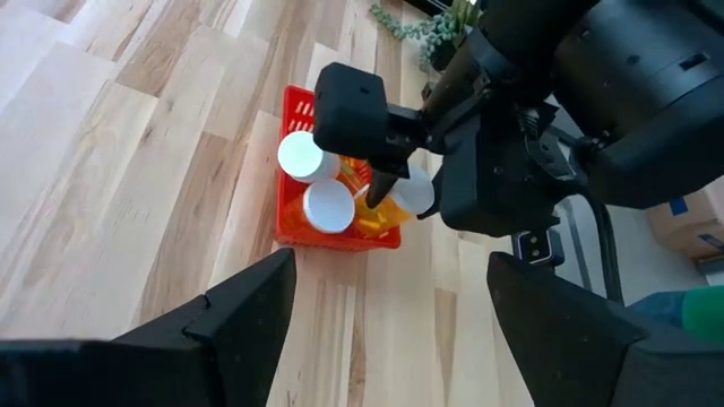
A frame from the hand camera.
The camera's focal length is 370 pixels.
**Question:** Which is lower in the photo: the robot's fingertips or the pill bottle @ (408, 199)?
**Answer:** In the photo, the robot's fingertips appear lower than the pill bottle @ (408, 199).

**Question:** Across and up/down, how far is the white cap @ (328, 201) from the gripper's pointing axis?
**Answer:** It's 4.0 centimetres left and 4.3 centimetres down in the gripper's frame.

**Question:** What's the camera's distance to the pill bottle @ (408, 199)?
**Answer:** 28.1 centimetres.

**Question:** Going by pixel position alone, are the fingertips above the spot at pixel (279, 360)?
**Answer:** Yes.

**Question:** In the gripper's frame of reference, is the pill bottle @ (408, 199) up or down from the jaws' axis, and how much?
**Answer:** Shift 3.5 centimetres down.

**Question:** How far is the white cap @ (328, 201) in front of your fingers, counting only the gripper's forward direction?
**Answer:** Approximately 18.6 centimetres.

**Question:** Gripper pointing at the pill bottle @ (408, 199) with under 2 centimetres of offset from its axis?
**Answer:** no

